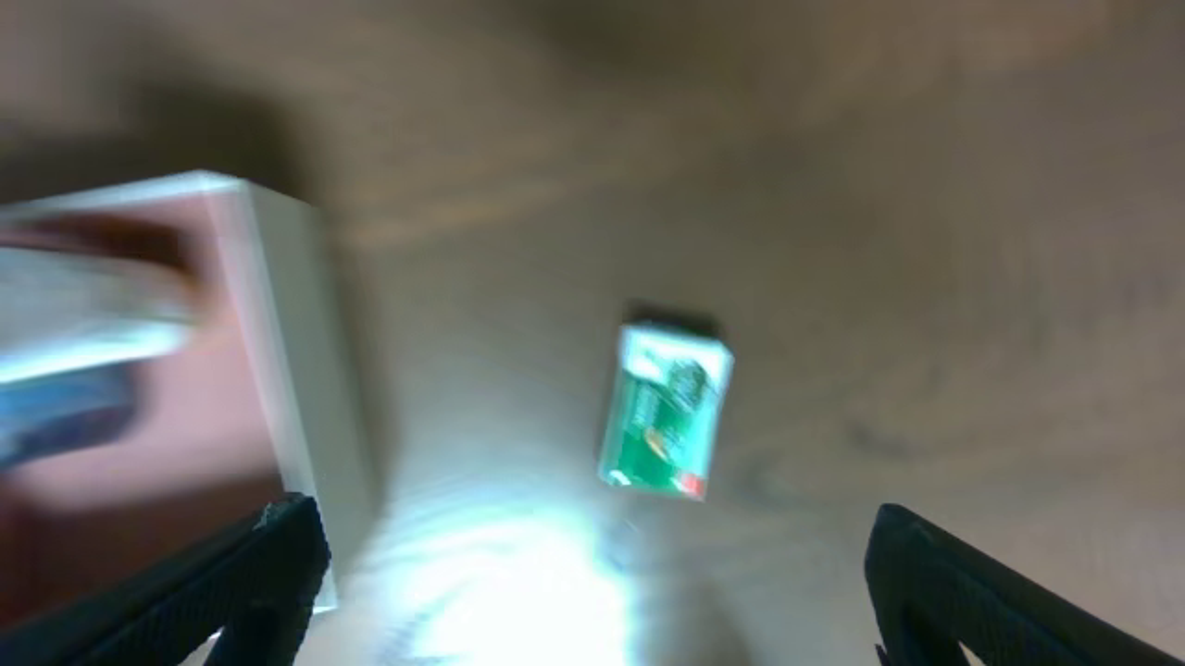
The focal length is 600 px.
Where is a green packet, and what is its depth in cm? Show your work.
Location: (673, 361)
Edge pixels: (653, 491), (679, 331)
Span in the image = sqrt((679 - 653)^2 + (491 - 331)^2) = 162 px
Physical span: about 9.1 cm
Depth = focal length * physical span / span in the image = 600 * 9.1 / 162 = 33.7 cm
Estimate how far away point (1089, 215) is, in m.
0.369
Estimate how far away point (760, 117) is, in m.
0.348
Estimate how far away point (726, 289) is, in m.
0.354
